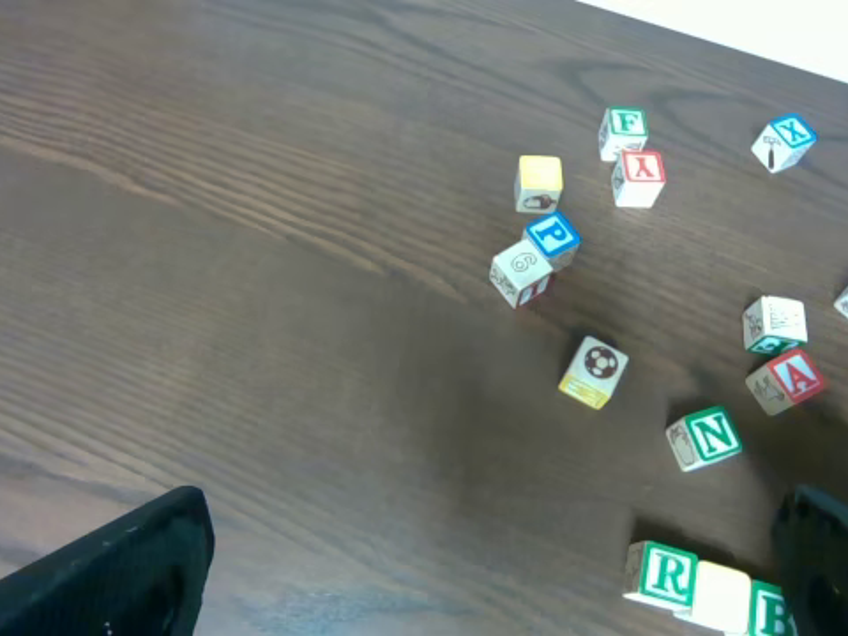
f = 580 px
To move the plain-sided block at <596, 370> closer to the middle of the picture, which way would it have to go, left or right?
left
Which of the pale block at <522, 271> or the plain-sided block at <596, 370> would a wiper moving upward from the image's bottom border reach sooner?
the plain-sided block
